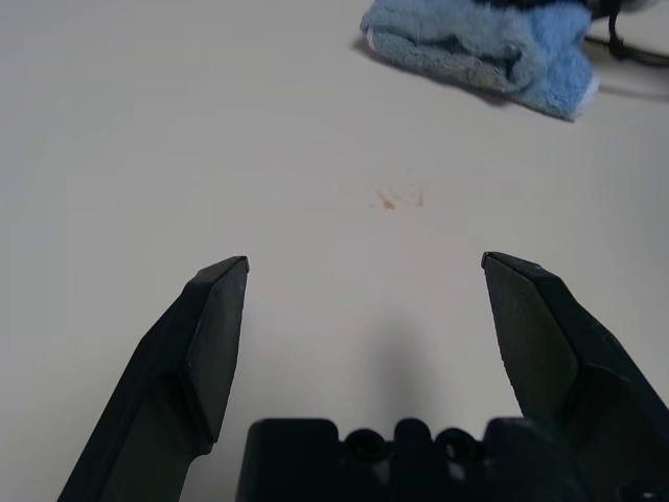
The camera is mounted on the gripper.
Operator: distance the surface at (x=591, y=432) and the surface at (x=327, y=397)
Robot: 0.107 meters
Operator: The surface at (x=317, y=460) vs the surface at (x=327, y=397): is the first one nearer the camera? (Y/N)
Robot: Y
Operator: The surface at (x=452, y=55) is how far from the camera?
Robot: 0.337 meters
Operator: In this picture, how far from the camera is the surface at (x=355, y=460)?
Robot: 0.062 meters
